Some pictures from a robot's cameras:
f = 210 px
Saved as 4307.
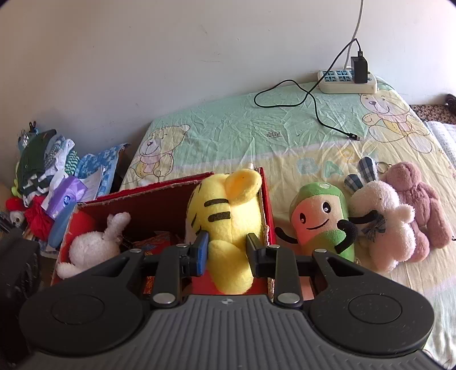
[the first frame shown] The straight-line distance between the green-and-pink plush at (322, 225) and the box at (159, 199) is 20.1 cm.
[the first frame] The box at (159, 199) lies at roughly 25.8 cm from the camera.
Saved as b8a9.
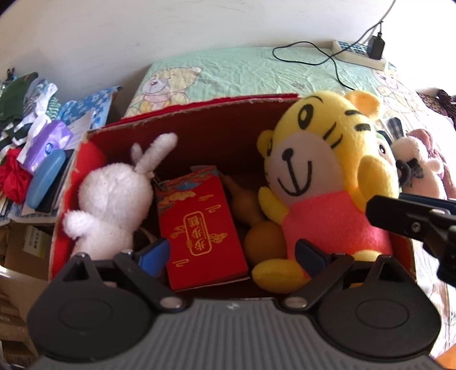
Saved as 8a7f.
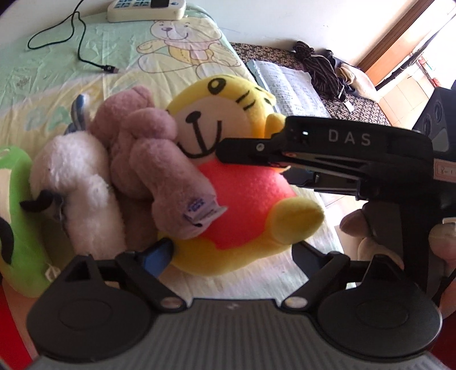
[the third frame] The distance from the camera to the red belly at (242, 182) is 13.3 cm.
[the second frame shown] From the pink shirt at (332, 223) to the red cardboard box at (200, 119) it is 15.6 cm.
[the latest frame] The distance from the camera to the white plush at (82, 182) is 10.9 cm.
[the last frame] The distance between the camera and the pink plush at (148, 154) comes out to 12.3 cm.
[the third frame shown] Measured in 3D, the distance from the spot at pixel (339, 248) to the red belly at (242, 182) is 20.0 cm.
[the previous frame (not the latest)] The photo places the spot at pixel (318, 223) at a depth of 14.8 cm.
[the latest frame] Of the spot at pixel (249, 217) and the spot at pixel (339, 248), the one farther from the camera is the spot at pixel (339, 248).
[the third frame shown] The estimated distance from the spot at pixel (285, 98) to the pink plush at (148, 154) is 47.2 cm.
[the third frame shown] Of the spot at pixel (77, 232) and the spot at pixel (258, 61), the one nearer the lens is the spot at pixel (77, 232).
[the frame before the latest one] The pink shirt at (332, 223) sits 13.9 cm from the camera.
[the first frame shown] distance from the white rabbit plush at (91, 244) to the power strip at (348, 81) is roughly 65.8 cm
